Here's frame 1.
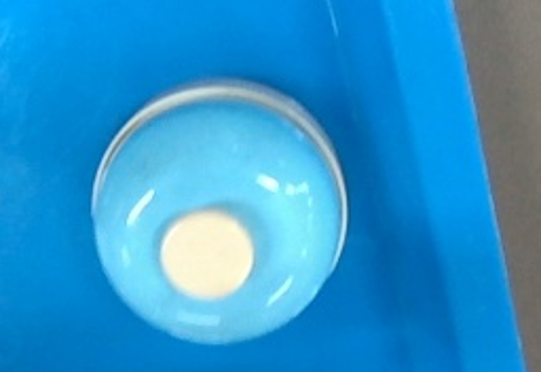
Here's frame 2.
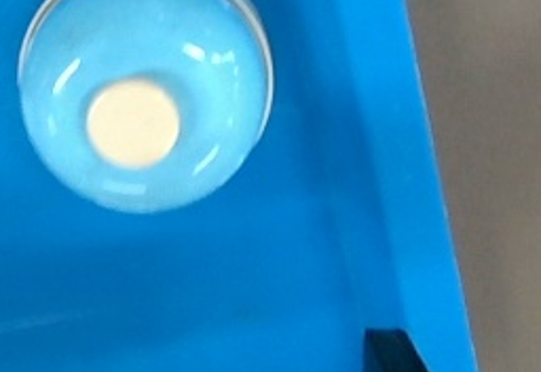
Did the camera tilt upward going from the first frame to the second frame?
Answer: no
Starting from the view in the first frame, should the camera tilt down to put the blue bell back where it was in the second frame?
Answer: yes
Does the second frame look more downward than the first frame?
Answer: yes
